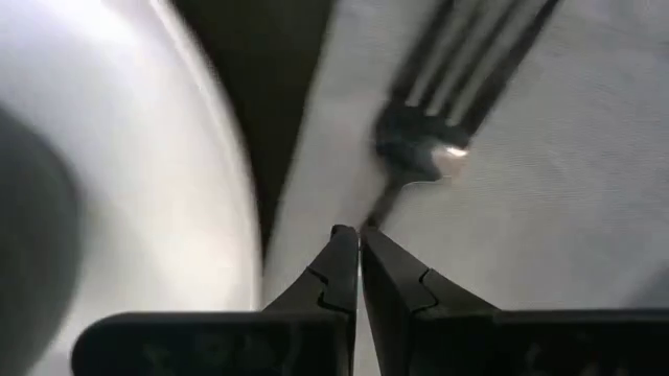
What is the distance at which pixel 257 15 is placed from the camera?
0.341 ft

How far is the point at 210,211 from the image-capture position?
0.13 meters

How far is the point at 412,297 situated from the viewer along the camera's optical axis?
0.07m

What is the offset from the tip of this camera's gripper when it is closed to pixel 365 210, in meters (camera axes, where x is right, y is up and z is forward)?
(0.000, 0.011, 0.009)

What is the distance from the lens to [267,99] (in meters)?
0.11

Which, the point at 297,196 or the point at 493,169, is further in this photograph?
the point at 297,196

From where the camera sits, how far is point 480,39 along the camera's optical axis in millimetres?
91

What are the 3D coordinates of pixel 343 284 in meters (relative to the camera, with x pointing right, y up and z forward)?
(0.002, -0.020, 0.069)

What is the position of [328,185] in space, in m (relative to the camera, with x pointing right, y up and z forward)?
(-0.002, 0.001, 0.119)

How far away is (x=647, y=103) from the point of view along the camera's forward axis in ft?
0.28

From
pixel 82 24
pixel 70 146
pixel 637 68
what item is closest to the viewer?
pixel 637 68

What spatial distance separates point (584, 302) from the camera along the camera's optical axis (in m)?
0.11

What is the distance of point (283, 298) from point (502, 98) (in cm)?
7.9

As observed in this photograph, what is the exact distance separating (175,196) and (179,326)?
0.11m

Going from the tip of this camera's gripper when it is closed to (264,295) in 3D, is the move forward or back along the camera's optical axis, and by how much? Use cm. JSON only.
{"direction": "forward", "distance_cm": 3.5}

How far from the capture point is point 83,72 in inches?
4.78

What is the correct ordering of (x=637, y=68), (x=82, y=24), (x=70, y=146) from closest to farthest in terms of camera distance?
1. (x=637, y=68)
2. (x=82, y=24)
3. (x=70, y=146)

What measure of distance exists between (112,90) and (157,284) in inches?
3.27

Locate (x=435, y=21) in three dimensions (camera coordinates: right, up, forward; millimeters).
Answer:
(28, 45, 92)

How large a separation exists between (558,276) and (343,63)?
0.10m

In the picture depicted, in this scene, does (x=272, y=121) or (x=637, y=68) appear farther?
(x=272, y=121)

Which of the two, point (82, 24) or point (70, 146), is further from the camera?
point (70, 146)

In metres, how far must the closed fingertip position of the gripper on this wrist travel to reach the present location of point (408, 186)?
0.02

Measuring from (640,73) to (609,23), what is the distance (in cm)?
1.5

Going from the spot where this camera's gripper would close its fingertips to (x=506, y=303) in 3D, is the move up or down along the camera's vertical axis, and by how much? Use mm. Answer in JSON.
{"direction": "down", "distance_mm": 22}

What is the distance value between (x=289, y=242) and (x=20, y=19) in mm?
124

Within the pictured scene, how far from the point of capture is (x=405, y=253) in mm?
85
